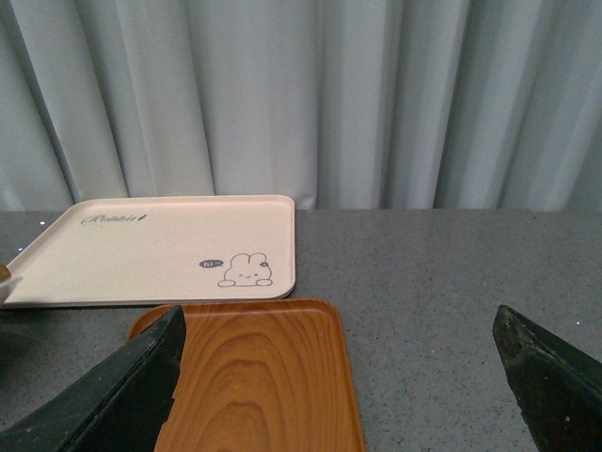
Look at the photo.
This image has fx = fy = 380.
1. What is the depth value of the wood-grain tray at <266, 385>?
345 millimeters.
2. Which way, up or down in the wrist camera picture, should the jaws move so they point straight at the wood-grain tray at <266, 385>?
Down.
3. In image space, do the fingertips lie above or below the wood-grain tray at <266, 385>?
Above.
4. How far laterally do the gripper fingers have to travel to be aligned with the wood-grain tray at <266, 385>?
Left 41 millimeters.
